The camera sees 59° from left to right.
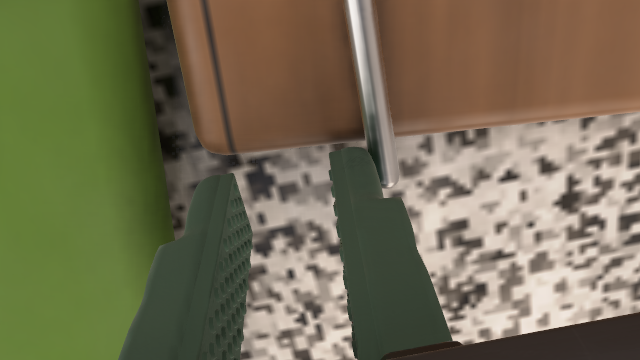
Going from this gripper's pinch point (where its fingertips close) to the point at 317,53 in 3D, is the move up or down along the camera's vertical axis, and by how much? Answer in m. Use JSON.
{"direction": "up", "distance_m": 0.034}

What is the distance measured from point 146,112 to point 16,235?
0.047 meters

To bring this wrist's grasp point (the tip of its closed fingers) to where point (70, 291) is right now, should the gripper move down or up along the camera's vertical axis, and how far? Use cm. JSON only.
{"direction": "down", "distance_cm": 2.7}

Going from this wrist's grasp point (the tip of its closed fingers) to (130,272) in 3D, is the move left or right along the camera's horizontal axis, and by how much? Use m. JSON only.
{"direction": "left", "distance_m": 0.043}

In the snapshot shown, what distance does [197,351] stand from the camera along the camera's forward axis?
92 mm

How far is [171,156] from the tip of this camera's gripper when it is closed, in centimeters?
3.9

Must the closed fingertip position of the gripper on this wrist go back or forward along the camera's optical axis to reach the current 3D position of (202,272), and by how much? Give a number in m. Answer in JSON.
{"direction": "back", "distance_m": 0.042}

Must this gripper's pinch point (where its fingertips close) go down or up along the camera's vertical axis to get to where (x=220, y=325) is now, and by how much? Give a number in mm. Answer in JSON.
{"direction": "down", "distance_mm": 24}

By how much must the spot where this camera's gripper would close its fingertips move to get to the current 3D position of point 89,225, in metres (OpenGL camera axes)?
(-0.051, -0.008, 0.007)

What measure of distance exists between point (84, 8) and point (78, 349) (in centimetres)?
9.8

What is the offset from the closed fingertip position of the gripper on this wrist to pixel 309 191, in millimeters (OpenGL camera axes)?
(5, 0, -21)

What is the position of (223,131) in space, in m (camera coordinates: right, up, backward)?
(-0.024, 0.012, -0.144)

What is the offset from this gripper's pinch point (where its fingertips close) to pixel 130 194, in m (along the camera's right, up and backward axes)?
(-0.040, 0.000, 0.009)

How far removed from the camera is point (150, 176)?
0.147m

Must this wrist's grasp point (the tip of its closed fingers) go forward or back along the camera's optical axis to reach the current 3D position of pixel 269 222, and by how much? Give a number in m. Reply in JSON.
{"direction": "forward", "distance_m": 0.026}

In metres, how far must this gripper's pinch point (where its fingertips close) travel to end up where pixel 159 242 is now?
0.038

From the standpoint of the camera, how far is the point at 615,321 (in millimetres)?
63

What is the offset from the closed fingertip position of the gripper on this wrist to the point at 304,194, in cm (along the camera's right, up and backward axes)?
(0.3, -0.1, -2.2)

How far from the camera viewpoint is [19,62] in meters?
0.126

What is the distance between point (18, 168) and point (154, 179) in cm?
3.2
